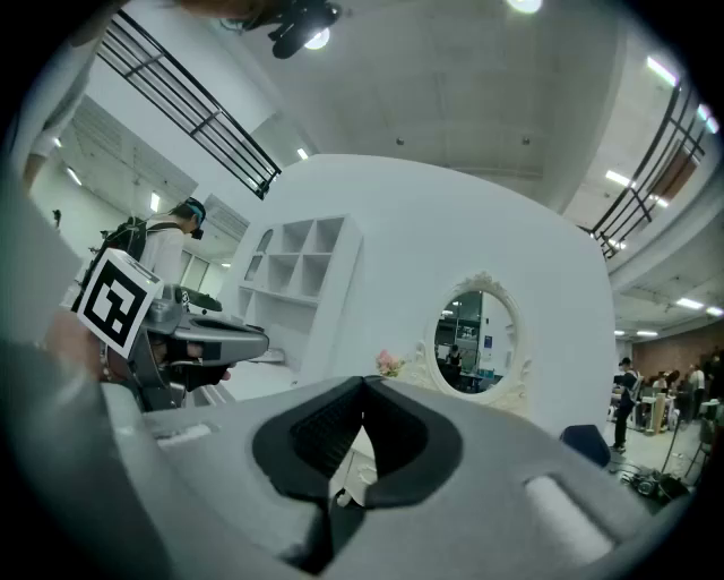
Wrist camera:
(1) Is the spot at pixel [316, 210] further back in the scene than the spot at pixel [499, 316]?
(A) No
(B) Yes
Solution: B
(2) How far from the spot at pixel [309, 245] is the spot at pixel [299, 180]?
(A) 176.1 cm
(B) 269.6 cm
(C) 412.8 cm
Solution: A
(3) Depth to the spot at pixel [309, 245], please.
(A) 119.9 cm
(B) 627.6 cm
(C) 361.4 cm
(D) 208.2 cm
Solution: A
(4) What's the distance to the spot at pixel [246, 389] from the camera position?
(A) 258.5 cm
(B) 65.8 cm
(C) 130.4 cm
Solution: B
